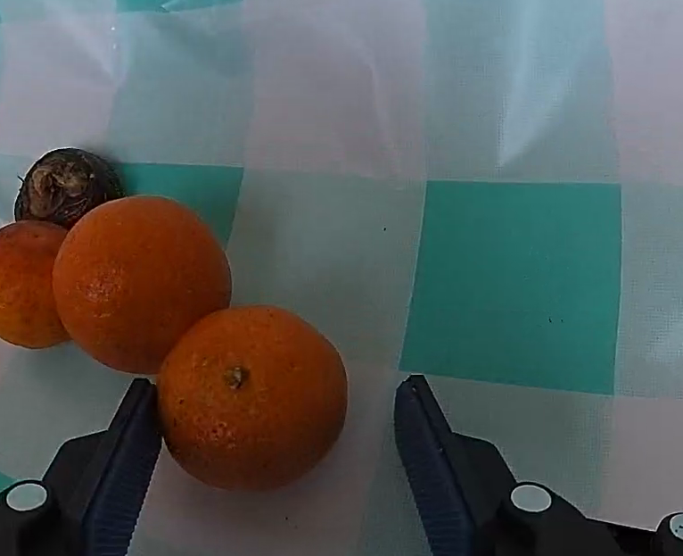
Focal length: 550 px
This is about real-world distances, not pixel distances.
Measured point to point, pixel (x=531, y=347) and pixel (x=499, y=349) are 0.3 inches apart.
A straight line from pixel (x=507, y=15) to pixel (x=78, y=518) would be 6.2 inches long.
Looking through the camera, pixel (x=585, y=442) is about 4.7 inches away.
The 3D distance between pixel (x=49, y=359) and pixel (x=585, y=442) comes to 5.8 inches.
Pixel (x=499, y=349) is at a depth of 5.3 inches.
